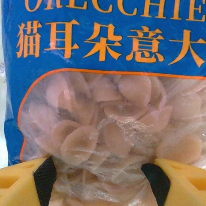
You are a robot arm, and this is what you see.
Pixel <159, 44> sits 7.7 centimetres from the camera.
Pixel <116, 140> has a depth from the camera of 8.7 centimetres.
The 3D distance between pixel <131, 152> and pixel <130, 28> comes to 6.1 centimetres.
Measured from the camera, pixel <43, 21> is 7.6 centimetres away.
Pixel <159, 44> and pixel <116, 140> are 5.1 centimetres apart.
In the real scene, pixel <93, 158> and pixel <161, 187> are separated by 3.6 centimetres, point to point.
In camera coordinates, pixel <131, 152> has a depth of 8.9 centimetres.
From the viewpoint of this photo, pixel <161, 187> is 7.8 centimetres away.
